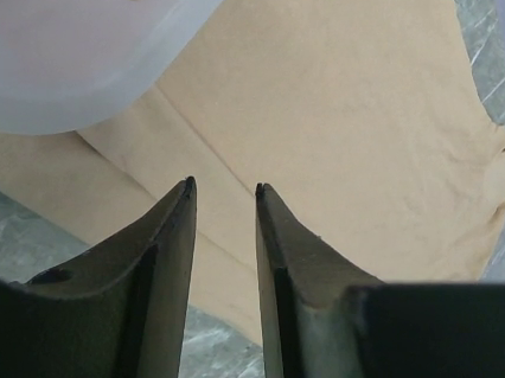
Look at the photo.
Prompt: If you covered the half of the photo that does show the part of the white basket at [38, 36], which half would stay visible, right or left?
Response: right

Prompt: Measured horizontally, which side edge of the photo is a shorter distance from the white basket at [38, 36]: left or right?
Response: left

